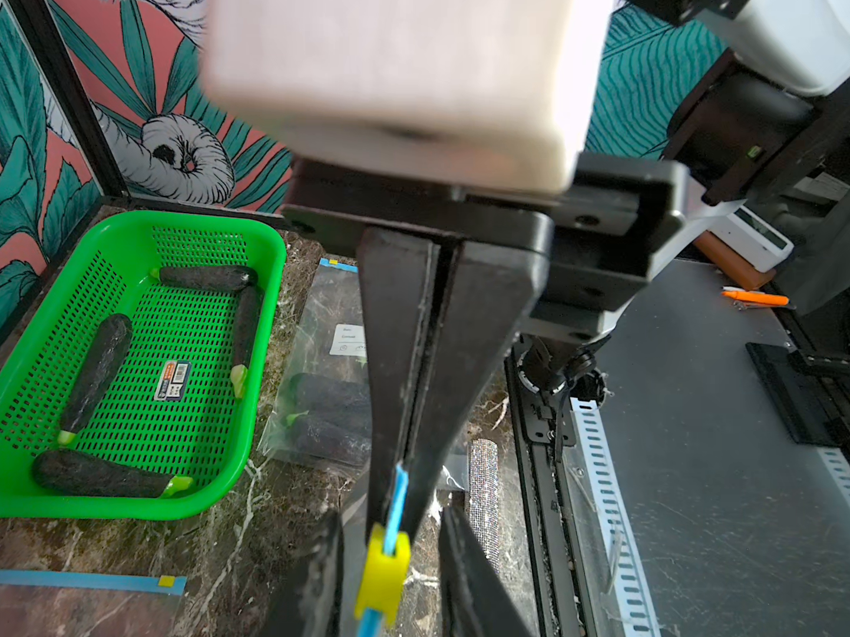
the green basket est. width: 27.4 cm.
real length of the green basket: 38.5 cm.
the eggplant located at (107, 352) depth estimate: 51.4 cm.
